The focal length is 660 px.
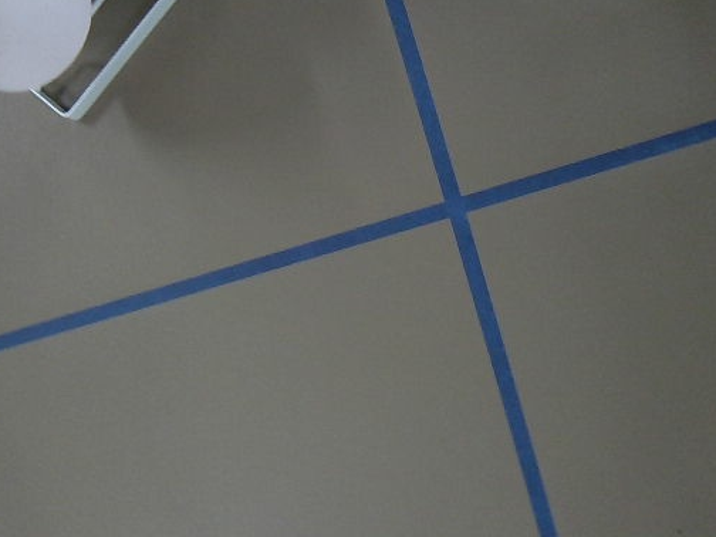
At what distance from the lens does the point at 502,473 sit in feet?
1.301

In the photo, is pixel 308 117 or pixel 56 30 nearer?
pixel 56 30

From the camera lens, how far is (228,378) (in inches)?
15.83

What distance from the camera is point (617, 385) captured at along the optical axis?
0.390 m

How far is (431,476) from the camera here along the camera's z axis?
399 mm

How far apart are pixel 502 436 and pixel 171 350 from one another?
206mm

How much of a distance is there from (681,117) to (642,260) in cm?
8.3

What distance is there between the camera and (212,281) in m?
0.399

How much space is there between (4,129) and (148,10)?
0.117 m

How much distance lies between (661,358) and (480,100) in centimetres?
18.1

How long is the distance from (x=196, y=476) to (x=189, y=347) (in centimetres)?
8.1

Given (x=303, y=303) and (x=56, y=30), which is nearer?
(x=56, y=30)

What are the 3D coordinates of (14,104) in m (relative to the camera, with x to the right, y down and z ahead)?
(-0.213, -0.102, 0.400)

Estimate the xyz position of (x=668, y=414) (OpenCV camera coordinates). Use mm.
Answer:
(178, 84, 390)

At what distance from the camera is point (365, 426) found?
0.399 meters

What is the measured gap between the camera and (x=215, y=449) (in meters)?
0.405

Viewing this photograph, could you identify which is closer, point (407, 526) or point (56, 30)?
point (56, 30)

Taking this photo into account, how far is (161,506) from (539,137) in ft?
1.051

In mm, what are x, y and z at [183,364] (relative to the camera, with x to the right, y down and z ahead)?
(-107, 59, 403)

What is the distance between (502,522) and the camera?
0.398 metres

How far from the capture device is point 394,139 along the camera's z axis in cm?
38.9
